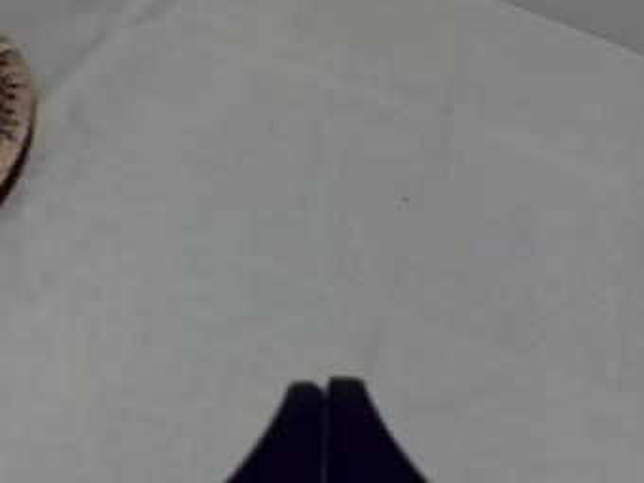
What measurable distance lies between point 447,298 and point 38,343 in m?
0.194

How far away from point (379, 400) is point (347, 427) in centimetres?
22.5

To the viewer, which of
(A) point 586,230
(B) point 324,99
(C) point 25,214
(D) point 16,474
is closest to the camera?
(D) point 16,474

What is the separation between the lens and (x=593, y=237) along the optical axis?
412 mm

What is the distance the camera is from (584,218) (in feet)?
1.384

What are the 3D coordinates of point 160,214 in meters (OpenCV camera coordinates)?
(-0.081, -0.013, 0.362)

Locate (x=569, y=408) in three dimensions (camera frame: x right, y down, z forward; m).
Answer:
(0.115, 0.078, 0.325)

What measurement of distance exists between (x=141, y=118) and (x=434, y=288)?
191mm

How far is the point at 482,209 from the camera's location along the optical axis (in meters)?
0.408

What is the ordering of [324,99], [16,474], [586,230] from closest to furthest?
[16,474], [586,230], [324,99]

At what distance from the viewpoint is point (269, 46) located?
486 millimetres

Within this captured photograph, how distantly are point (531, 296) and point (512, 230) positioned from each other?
0.046m

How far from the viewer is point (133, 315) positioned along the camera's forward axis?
318 millimetres

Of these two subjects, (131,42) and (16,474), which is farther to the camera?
(131,42)

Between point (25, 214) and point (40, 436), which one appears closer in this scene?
point (40, 436)

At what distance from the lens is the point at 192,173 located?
388 millimetres

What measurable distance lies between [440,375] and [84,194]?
0.648 ft

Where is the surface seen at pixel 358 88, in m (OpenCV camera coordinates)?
(0.024, -0.099, 0.468)

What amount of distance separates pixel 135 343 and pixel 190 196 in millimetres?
96

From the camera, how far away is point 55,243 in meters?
0.338

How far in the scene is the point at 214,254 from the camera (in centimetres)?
35.1

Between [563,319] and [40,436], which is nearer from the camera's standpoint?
[40,436]

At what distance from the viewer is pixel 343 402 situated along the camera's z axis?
99mm
